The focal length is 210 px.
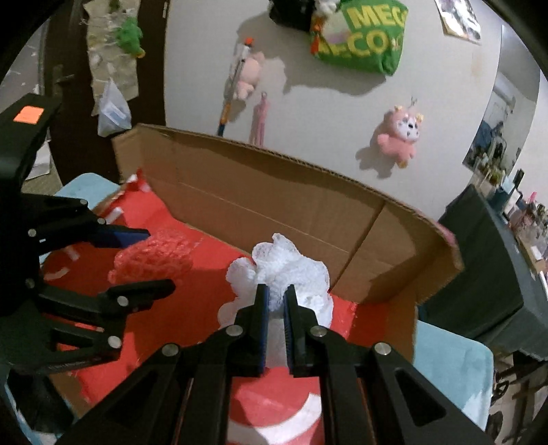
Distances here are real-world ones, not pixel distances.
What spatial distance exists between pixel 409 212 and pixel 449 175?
0.916 metres

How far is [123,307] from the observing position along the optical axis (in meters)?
0.089

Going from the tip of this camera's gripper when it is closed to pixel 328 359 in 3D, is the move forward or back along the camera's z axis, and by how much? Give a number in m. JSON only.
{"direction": "back", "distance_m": 0.070}

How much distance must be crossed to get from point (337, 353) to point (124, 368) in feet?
0.661

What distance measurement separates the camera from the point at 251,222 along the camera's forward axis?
0.701 ft

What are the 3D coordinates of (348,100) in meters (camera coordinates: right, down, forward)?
(0.308, -0.573, 0.700)

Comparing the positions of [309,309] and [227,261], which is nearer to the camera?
[309,309]

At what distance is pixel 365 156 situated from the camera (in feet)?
2.753

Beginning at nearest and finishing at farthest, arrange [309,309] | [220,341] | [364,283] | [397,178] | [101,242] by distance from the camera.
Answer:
[220,341] < [309,309] < [101,242] < [364,283] < [397,178]

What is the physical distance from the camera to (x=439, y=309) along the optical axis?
24.37 inches

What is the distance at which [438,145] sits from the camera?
2.050 feet

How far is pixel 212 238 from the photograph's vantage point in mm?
259

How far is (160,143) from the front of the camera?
0.629ft

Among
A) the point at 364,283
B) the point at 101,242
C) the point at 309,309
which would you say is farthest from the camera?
the point at 364,283

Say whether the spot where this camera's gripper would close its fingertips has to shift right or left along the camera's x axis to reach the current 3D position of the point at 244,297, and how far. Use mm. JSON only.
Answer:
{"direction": "left", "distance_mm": 20}

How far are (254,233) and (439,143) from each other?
2.988 ft

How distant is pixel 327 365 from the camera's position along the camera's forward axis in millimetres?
57

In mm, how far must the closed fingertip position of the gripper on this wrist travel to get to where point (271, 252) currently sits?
28

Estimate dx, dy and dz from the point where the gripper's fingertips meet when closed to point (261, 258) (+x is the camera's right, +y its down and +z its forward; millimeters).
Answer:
(-9, -23, 5)

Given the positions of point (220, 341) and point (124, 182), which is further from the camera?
point (124, 182)

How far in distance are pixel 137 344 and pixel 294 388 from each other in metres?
0.157

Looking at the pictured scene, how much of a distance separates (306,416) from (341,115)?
0.963 metres

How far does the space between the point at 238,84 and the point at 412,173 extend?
0.874 metres

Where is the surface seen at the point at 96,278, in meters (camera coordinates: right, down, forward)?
(-0.209, 0.048, 0.177)

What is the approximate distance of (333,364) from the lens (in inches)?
2.23

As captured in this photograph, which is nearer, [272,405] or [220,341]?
[220,341]

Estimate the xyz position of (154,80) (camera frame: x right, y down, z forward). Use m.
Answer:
(-0.741, -0.974, 0.868)
